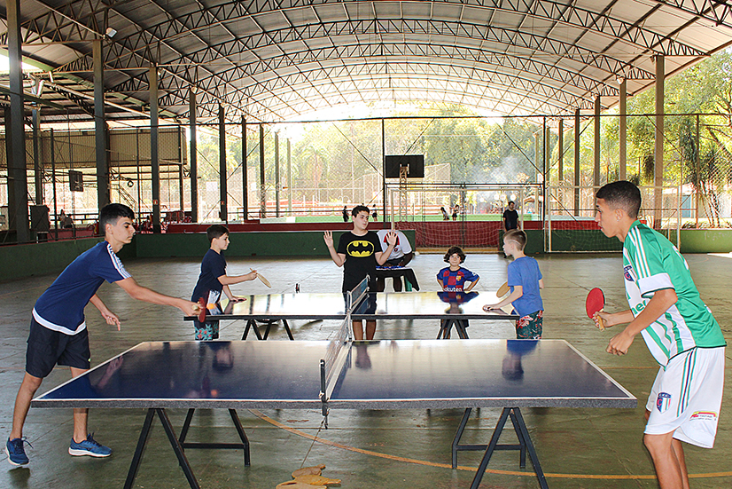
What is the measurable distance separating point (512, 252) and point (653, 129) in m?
38.6

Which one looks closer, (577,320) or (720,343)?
(720,343)

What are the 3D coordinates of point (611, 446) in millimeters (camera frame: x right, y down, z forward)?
(1758, 1449, 4129)

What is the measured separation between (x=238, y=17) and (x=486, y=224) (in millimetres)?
13704

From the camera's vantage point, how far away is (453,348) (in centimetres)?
374

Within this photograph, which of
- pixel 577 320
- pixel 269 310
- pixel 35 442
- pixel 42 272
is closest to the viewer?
pixel 35 442

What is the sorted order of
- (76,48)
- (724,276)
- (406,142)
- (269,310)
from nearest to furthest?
(269,310), (724,276), (76,48), (406,142)

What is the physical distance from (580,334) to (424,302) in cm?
317

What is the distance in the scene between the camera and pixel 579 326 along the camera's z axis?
8359mm

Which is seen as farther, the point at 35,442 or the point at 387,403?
the point at 35,442

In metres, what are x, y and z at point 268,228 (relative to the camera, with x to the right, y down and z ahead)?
(-4.49, -0.74, 26.66)

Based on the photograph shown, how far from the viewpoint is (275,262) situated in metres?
19.0

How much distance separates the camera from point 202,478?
3.67 meters

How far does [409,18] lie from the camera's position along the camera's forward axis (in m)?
25.2

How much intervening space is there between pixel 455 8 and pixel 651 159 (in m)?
14.2

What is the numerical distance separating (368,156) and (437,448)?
2089 inches

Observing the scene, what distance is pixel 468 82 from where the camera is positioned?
34781 mm

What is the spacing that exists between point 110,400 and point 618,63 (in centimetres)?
3023

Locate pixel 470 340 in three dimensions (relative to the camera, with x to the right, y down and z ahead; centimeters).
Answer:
(73, 67, 402)

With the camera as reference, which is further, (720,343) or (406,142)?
(406,142)

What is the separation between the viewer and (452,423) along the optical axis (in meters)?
4.62

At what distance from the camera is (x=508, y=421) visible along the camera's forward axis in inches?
184

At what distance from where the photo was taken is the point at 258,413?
16.2 feet
